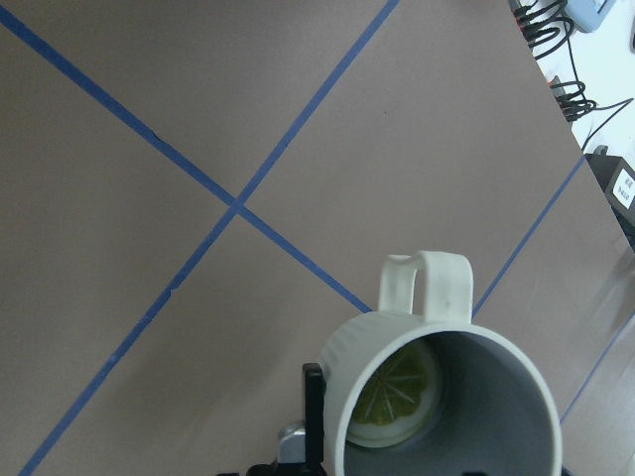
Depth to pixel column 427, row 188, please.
around 0.574 m
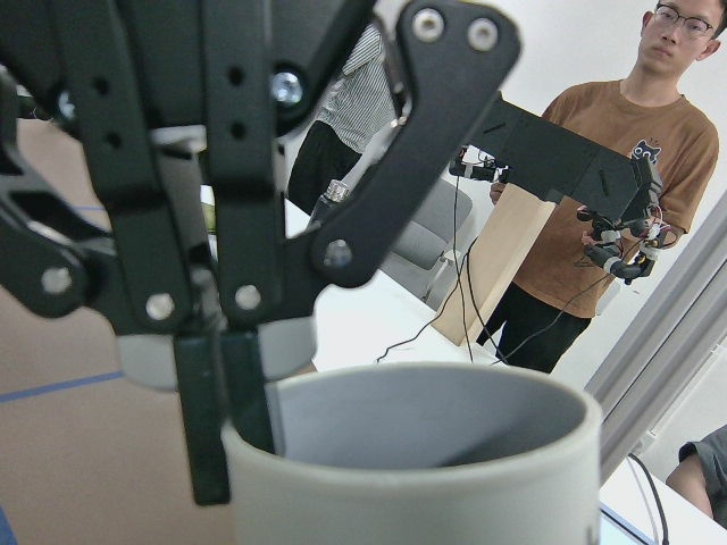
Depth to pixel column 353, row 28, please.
around 0.109 m
